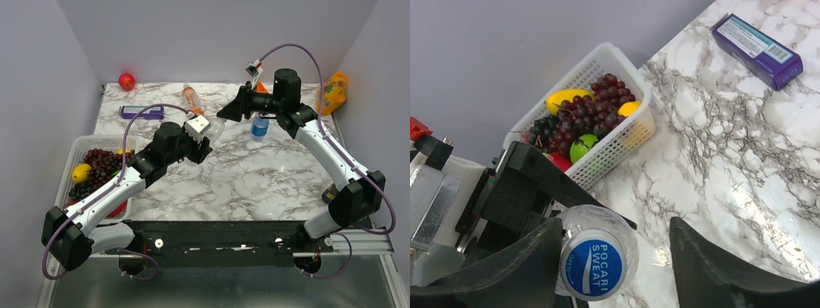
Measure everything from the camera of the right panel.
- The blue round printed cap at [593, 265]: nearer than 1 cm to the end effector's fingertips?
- No
